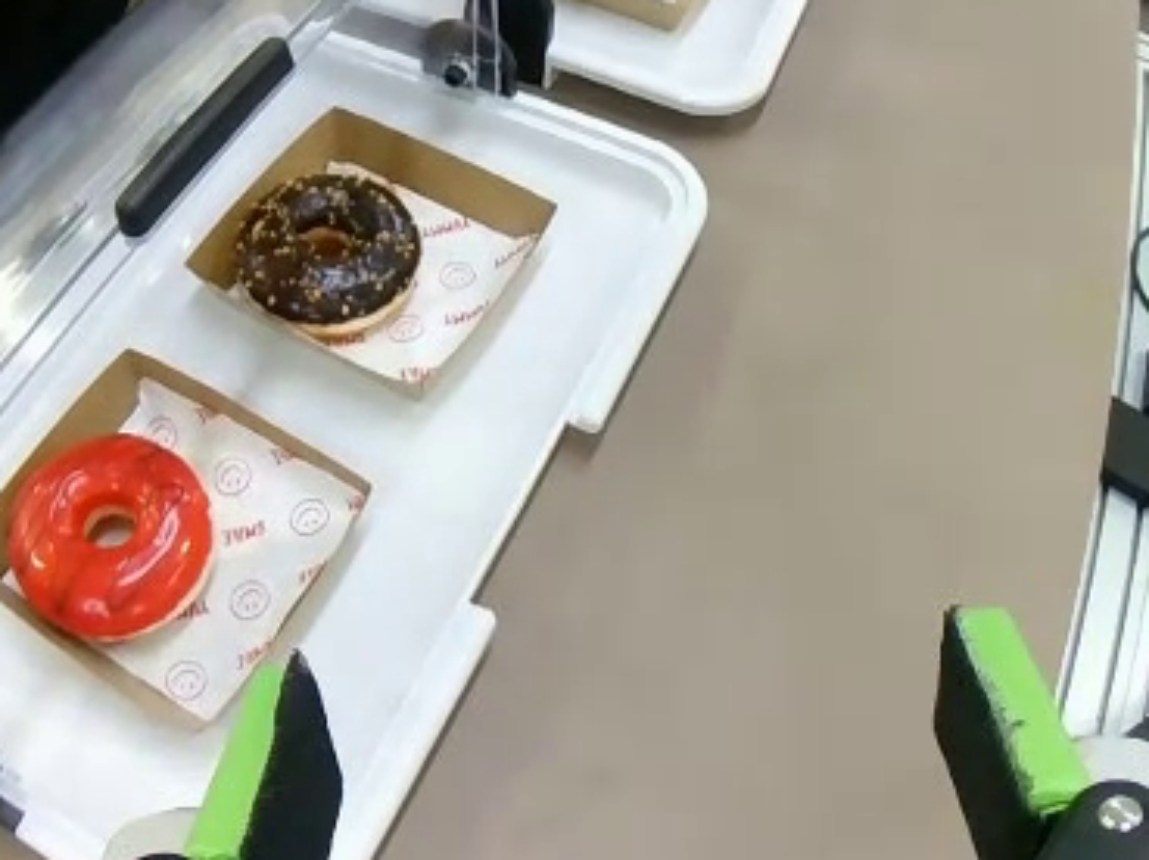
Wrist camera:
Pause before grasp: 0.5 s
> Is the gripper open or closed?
Open
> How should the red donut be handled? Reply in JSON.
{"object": "red donut", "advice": "grip gently by the sides and avoid smearing the glaze"}
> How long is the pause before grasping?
0.5 s
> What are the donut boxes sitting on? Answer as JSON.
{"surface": "white tray"}
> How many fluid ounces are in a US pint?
There are 16 US fluid ounces in a US pint.
> Which one's nearer, the red donut located at x=110, y=531 or the chocolate donut located at x=325, y=247?
The red donut.
